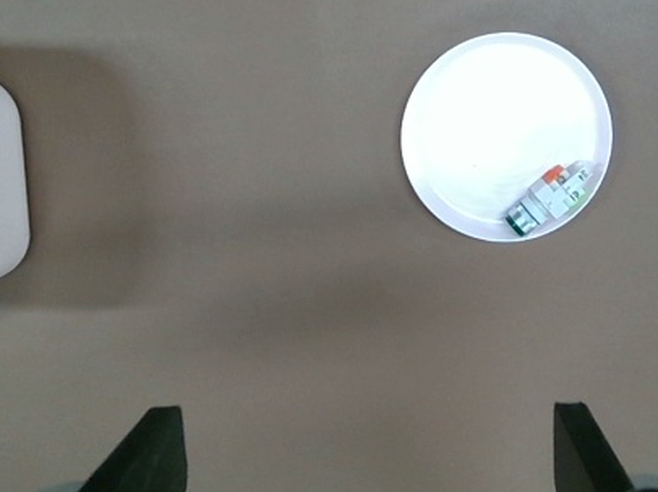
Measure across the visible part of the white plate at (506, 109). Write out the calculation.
Actual size ≈ 18.6 cm
Edge pixels: (442, 221), (570, 51)
Size in the image = √((570 - 442)² + (221 - 51)²) = 213 px
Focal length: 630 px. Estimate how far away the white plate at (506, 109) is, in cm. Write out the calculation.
Depth = focal length × actual size / size in the image = 630 × 18.6 / 213 = 55.0 cm
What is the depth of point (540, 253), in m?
0.58
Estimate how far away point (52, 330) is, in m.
0.62
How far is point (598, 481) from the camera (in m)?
0.11
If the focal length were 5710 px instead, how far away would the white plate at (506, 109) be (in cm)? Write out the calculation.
Depth = focal length × actual size / size in the image = 5710 × 18.6 / 213 = 498.6 cm
